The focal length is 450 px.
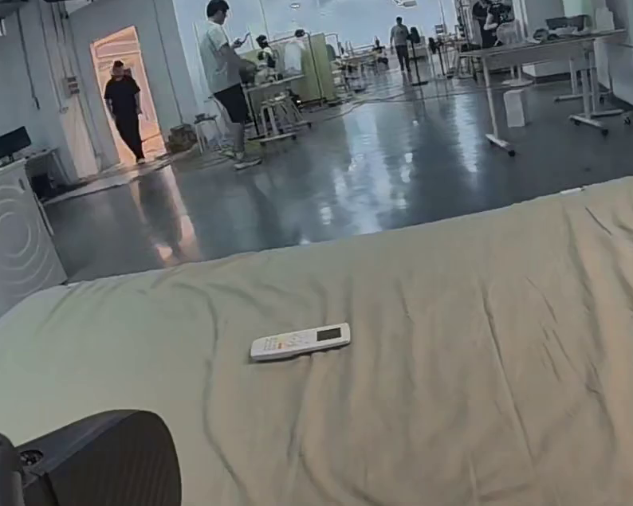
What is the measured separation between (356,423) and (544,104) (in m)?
4.442

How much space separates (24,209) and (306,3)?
5.515 meters

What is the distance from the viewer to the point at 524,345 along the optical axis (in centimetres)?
54.7

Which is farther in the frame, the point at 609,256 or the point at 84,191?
the point at 84,191

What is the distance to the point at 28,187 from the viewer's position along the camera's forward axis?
255.6cm

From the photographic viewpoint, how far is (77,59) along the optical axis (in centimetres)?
679.2

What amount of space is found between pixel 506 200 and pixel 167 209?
10.447ft

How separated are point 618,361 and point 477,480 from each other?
229mm

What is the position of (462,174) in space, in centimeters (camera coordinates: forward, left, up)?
(280.0, -94.1, 50.3)

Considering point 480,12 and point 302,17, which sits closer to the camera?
point 480,12

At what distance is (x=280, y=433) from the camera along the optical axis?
55.1 centimetres

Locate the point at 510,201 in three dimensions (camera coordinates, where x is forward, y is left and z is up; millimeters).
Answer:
(2171, -991, 258)

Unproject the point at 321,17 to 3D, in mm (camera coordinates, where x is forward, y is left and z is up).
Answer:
(6434, 48, 3604)

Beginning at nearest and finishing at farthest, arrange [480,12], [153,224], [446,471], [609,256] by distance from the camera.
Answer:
[446,471]
[609,256]
[153,224]
[480,12]

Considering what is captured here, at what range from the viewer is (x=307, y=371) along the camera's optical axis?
64.8 cm

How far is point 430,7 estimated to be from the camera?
6.024 metres

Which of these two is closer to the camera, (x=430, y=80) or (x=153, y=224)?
(x=153, y=224)

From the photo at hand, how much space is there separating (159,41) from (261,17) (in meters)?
1.692

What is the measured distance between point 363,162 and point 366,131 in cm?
127.6

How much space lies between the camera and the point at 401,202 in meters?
2.662

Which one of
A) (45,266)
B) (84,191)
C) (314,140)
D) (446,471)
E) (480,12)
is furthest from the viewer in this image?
(84,191)

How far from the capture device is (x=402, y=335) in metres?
0.658

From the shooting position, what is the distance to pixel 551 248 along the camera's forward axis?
2.420 feet
